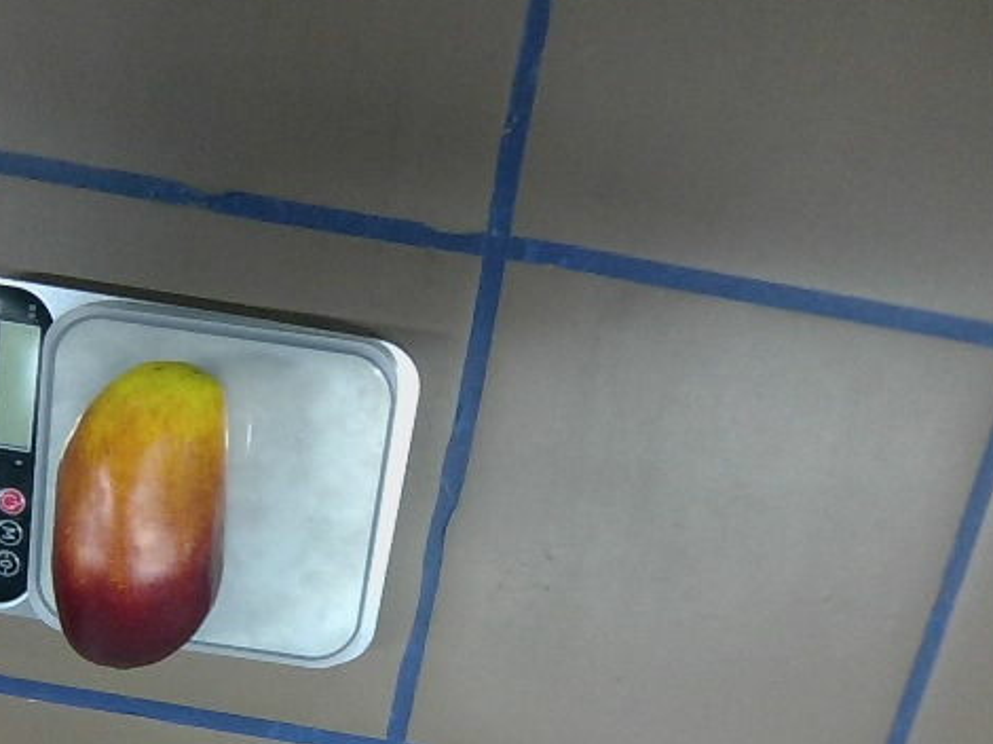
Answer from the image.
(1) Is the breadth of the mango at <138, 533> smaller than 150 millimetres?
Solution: Yep.
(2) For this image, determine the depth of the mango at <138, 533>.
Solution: 365 millimetres.
